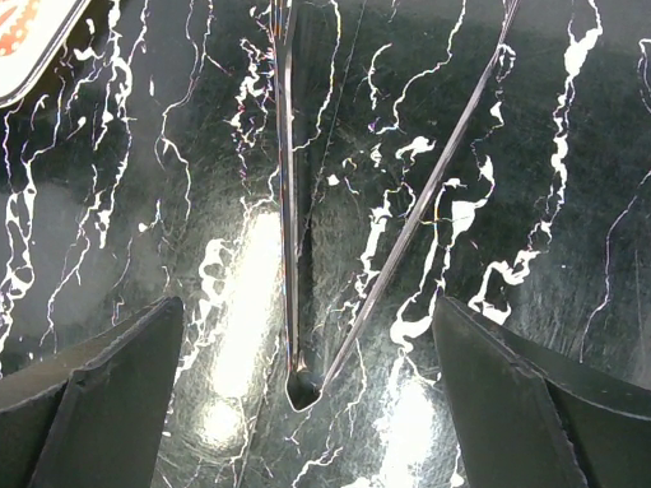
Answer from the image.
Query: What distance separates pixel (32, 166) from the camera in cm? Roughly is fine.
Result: 36
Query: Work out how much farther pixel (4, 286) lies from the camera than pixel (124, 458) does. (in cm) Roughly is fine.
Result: 26
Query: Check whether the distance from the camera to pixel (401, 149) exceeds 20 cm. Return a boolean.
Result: True
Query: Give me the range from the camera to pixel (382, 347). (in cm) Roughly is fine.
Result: 30
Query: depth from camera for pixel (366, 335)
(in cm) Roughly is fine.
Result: 31
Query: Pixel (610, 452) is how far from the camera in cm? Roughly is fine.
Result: 6
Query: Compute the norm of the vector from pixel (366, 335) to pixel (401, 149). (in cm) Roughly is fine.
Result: 11
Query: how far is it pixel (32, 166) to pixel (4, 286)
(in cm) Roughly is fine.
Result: 9
